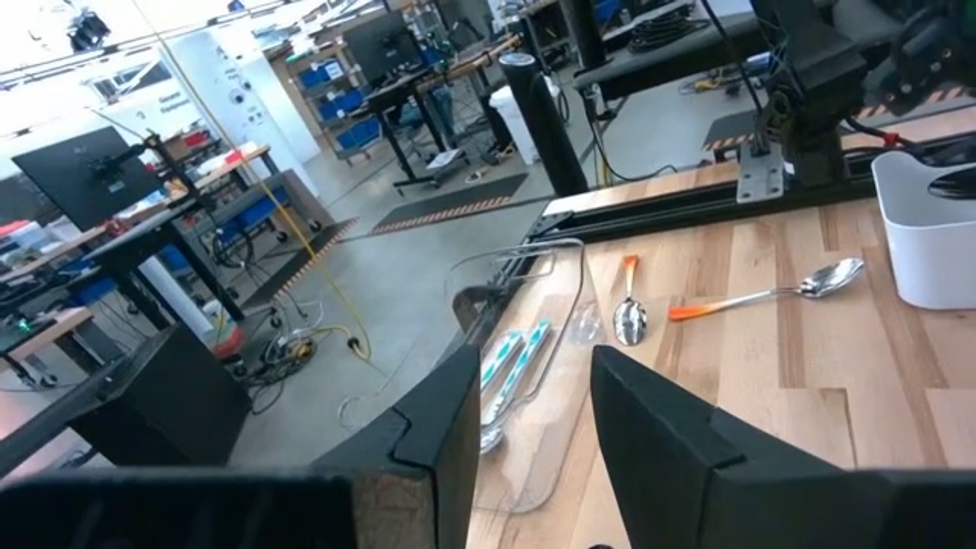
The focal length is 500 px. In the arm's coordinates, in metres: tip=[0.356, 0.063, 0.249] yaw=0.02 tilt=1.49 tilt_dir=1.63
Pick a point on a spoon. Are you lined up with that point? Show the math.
Spoon: at (839, 273)
Spot straight below the gripper: below the picture
Error right in the picture ≈ 0.232 m
Error up in the picture ≈ 0.311 m
Picture right, in the arm's axes = (cos(yaw), sin(yaw)) = (cos(0.02), sin(0.02)) = (1.000, 0.020)
Picture up, in the arm's axes = (-sin(yaw), cos(yaw)) = (-0.020, 1.000)
Move = error right * picture right + error up * picture up = 0.232 * (1.000, 0.020) + 0.311 * (-0.020, 1.000) = (0.226, 0.316) m
Goal = tip + move = (0.356, 0.063) + (0.226, 0.316) = (0.582, 0.379) m
Length of the move = sqrt(0.226^2 + 0.316^2) = 0.388 m
Lined up (within 0.02 m)? 0.388 >= 0.02, so no
